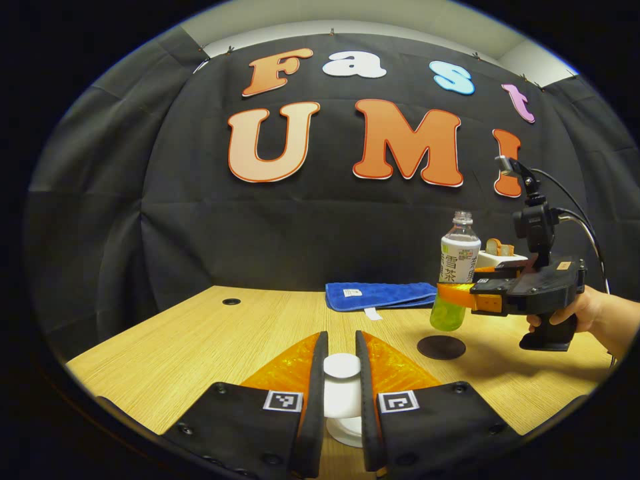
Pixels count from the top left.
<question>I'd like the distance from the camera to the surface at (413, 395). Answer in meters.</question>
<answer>Roughly 0.061 m.</answer>
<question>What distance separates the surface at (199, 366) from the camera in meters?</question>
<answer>It's about 0.259 m away.</answer>
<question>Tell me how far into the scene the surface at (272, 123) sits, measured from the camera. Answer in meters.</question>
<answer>About 0.591 m.</answer>
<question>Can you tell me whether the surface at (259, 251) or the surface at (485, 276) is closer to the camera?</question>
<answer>That would be the surface at (485, 276).</answer>
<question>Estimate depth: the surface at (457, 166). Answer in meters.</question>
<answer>The depth is 0.520 m.</answer>
